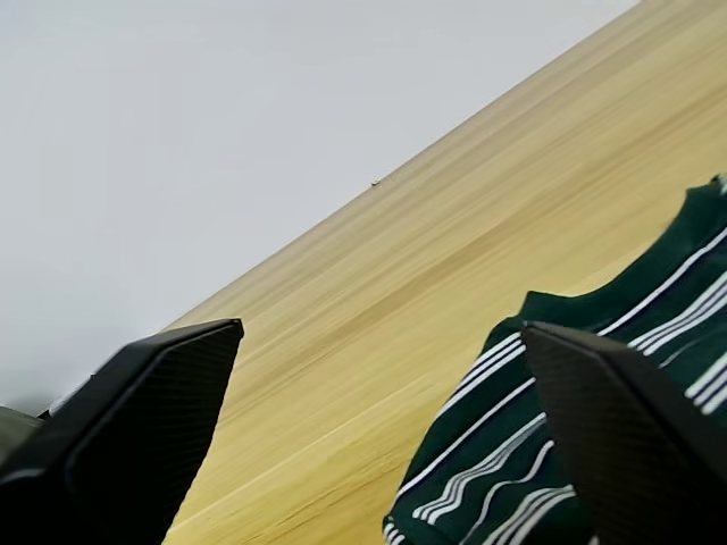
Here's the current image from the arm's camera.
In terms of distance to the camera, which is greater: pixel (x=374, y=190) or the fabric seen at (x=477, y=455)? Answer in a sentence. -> Of the two, pixel (x=374, y=190) and the fabric seen at (x=477, y=455), the farther is pixel (x=374, y=190).
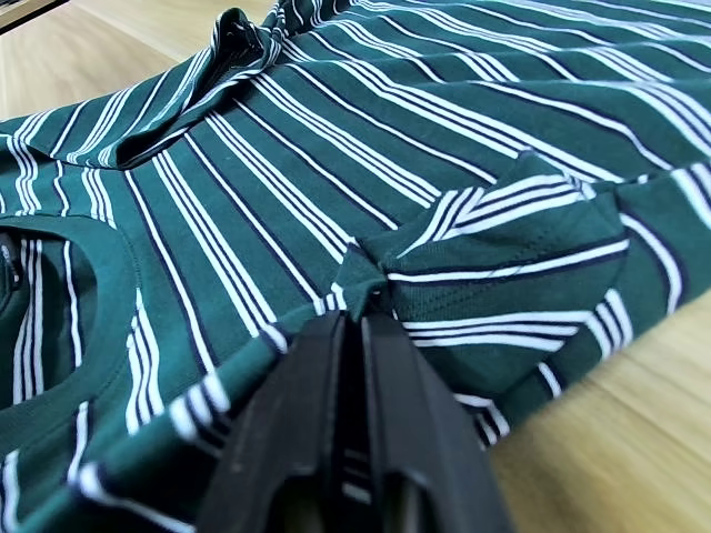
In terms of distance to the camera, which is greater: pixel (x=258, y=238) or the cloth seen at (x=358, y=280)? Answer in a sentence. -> Of the two, pixel (x=258, y=238) and the cloth seen at (x=358, y=280), the farther is pixel (x=258, y=238).
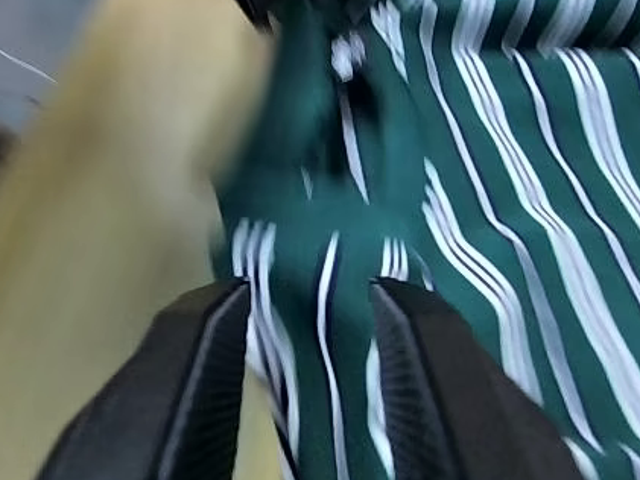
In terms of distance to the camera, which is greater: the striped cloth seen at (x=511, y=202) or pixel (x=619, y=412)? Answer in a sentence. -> Of the two, the striped cloth seen at (x=511, y=202) and pixel (x=619, y=412), the farther is the striped cloth seen at (x=511, y=202).
